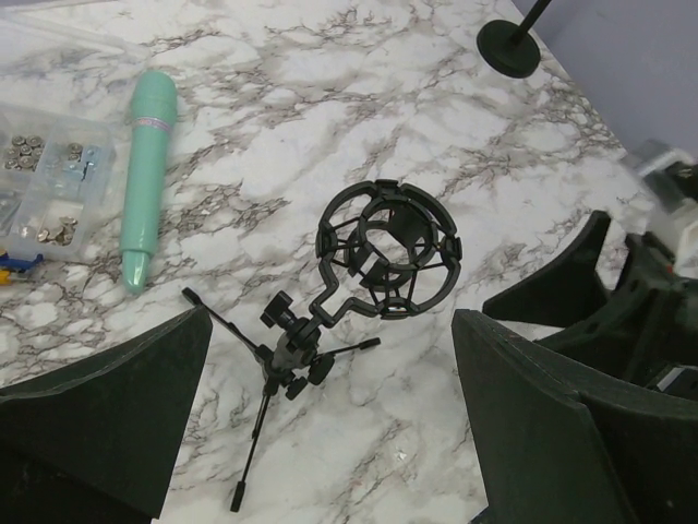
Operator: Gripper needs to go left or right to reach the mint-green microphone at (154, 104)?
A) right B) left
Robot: B) left
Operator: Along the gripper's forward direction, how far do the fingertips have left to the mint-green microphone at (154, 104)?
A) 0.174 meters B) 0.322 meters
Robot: B) 0.322 meters
